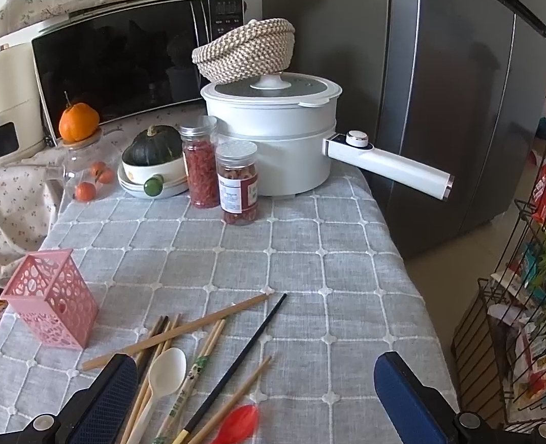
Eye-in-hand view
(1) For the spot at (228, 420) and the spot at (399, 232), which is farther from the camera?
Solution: The spot at (399, 232).
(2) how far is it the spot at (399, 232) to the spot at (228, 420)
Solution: 612 millimetres.
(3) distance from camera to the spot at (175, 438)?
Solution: 226 millimetres.
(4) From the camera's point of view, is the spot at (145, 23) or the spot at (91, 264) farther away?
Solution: The spot at (145, 23).
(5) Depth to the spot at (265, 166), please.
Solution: 485 millimetres.
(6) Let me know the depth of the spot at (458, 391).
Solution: 510 millimetres.
